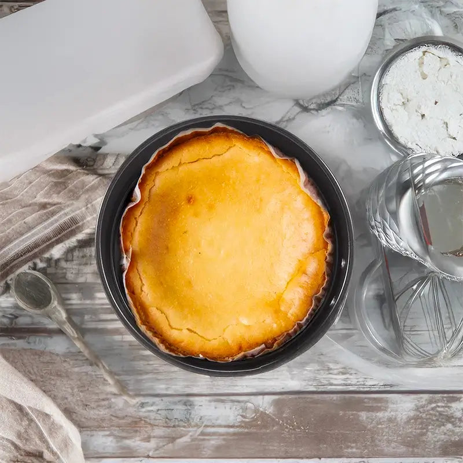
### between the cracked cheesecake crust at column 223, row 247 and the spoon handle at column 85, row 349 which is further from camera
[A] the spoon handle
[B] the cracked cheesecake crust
A

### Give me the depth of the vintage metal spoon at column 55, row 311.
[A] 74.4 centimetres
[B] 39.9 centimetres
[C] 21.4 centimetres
A

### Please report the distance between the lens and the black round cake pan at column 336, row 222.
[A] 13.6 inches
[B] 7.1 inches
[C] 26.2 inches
C

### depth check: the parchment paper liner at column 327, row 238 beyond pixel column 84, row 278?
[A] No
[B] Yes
A

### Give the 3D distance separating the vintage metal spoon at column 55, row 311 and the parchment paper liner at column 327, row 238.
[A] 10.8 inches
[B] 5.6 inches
A

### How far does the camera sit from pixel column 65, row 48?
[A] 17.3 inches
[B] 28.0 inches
B

